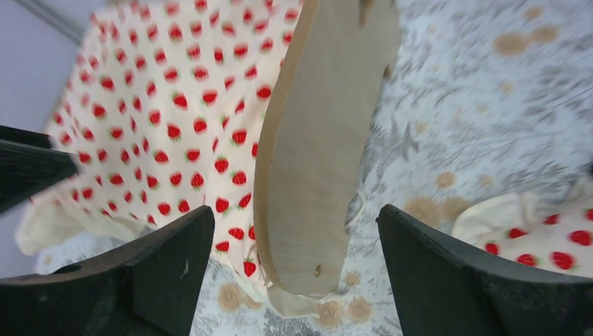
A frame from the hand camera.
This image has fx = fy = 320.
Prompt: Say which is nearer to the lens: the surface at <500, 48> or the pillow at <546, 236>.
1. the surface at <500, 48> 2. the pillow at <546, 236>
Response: 2. the pillow at <546, 236>

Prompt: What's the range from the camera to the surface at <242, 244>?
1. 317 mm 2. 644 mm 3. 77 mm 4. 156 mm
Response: 1. 317 mm

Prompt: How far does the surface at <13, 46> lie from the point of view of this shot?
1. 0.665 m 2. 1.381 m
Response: 1. 0.665 m

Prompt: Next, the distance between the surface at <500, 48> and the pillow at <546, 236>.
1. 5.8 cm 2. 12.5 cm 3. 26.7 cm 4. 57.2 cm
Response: 3. 26.7 cm

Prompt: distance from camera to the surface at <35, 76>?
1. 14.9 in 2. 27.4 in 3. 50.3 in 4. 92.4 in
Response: 2. 27.4 in

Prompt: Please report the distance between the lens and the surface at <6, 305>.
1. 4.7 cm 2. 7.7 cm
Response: 1. 4.7 cm

